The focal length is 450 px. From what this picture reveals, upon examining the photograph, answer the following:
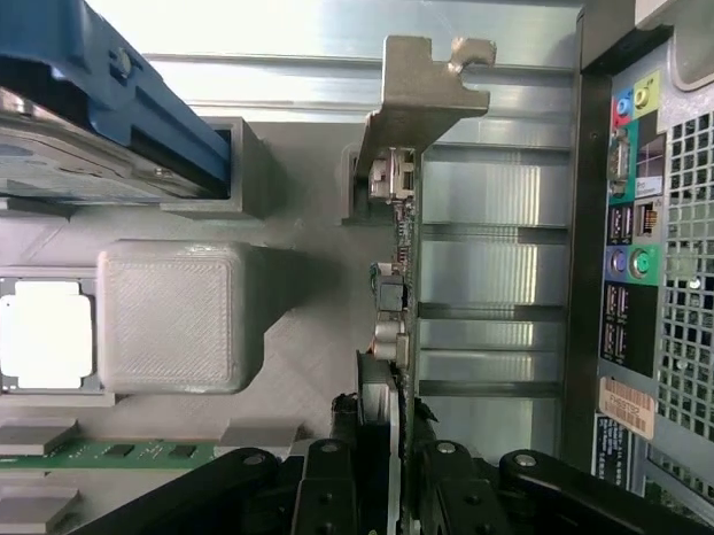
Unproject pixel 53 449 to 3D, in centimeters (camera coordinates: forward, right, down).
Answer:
(20.4, -13.9, 8.3)

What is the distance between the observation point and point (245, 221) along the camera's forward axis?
0.22 meters

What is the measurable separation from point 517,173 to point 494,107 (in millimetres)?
35

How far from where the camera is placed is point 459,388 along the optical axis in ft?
0.76

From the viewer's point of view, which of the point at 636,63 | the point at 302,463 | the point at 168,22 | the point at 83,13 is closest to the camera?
the point at 83,13

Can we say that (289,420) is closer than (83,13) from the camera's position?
No

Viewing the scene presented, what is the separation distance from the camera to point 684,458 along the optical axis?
0.16 meters

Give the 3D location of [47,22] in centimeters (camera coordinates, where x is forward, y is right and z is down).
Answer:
(7.1, -4.8, -3.8)

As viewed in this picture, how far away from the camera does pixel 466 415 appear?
0.760ft

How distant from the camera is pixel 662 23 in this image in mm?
168

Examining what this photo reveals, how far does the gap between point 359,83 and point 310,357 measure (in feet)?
0.45

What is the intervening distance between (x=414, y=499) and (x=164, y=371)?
0.07m

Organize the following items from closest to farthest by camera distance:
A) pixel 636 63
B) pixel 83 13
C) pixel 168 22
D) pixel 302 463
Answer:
pixel 83 13 < pixel 302 463 < pixel 636 63 < pixel 168 22

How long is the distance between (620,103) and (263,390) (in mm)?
213

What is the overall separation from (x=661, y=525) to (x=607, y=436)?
0.515ft

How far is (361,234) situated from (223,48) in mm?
115

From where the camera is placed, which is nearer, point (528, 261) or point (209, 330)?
point (209, 330)

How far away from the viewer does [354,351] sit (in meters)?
0.22

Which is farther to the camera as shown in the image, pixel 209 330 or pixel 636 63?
pixel 636 63

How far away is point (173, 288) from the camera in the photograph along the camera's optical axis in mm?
81

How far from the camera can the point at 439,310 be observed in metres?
0.23

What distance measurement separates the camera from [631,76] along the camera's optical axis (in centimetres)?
19.5

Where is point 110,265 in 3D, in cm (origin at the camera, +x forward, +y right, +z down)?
(8.1, -4.4, 0.0)
